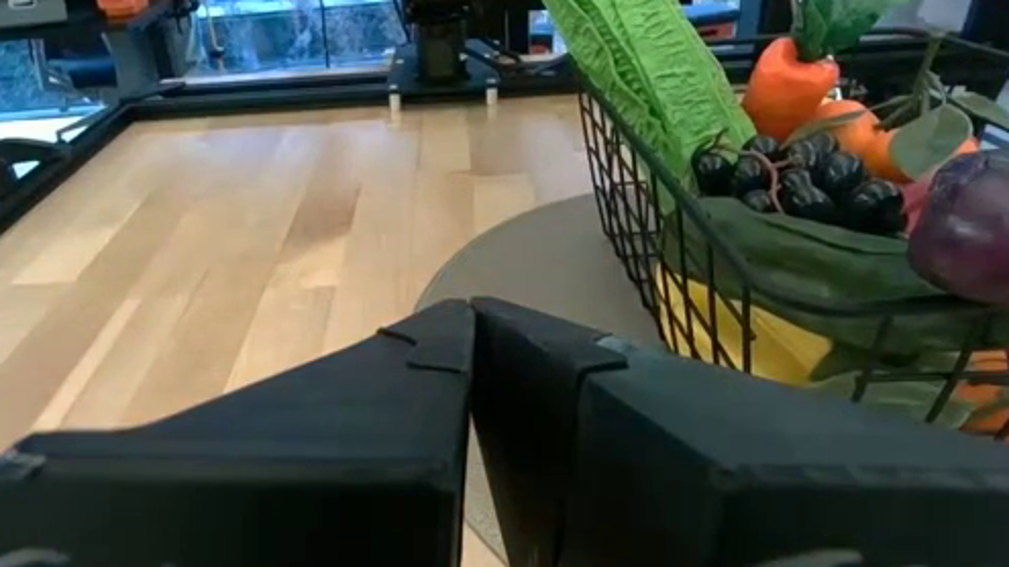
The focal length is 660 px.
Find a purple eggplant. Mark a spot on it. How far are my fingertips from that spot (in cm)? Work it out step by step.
Where the fingertips would meet: at (470, 332), depth ≈ 11.0 cm
Purple eggplant: at (995, 231), depth ≈ 15.9 cm
Forward = object depth - fingertip depth = 15.9 - 11.0 = 4.9 cm
Right of the fingertips ≈ 13.3 cm
Down from the fingertips ≈ -1.6 cm
Total distance = √(forward² + right² + down²) = √(4.9² + 13.3² + (-1.6)²) = 14.3 cm
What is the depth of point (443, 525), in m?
0.037
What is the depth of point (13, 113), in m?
3.403
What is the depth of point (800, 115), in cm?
36.1
